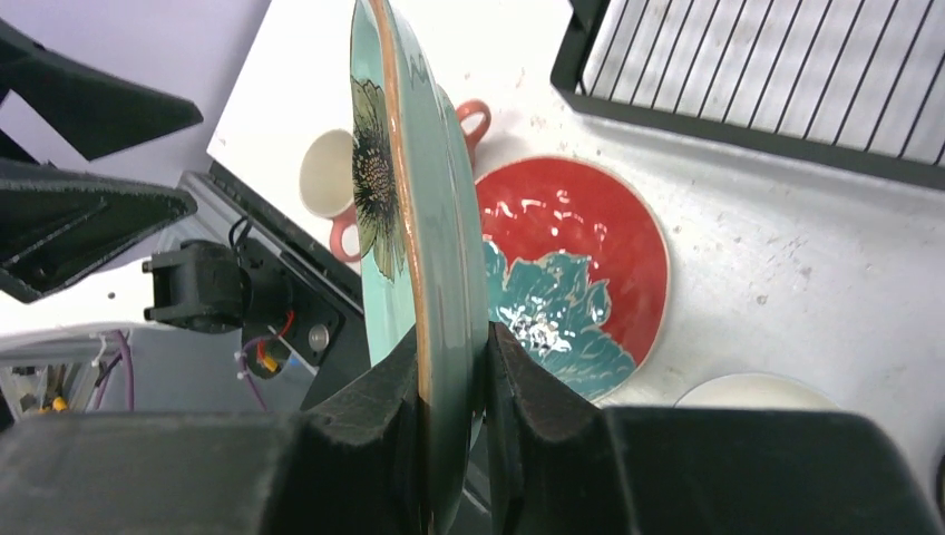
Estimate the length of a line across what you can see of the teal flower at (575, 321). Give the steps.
True size ≈ 16.7 cm
Edges: (490, 240), (630, 373)
Apparent size = √((630 − 490)² + (373 − 240)²) = 193 px
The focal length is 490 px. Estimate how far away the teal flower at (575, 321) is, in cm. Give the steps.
Distance from the camera = focal length × true size ÷ apparent size = 490 × 16.7 ÷ 193 = 42.4 cm
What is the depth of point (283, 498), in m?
0.03
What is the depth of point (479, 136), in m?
0.44
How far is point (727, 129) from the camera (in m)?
0.32
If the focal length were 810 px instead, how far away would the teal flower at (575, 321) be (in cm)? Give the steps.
Distance from the camera = focal length × true size ÷ apparent size = 810 × 16.7 ÷ 193 = 70.1 cm
